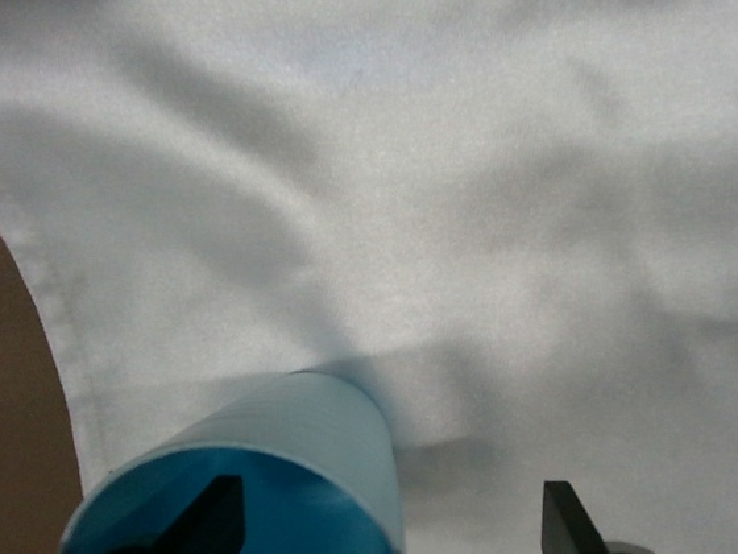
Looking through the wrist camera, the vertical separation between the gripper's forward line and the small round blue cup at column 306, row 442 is 0.034 m up.
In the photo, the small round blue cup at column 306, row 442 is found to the left of the gripper.
